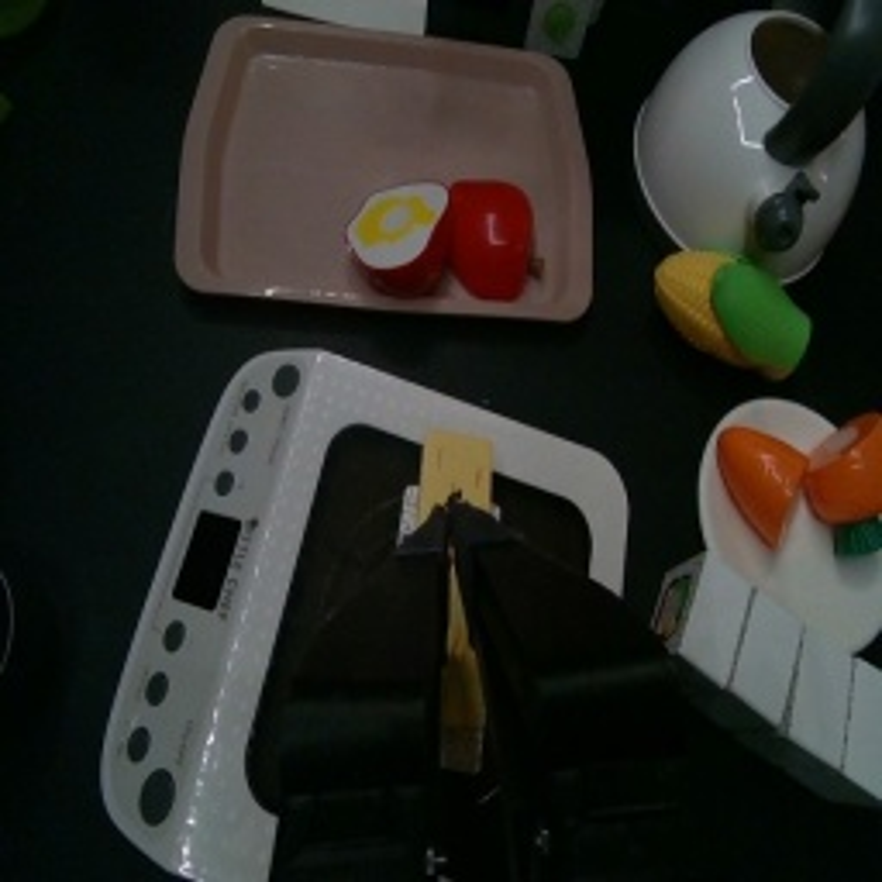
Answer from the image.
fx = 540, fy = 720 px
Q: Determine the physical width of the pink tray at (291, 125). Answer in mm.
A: 149 millimetres
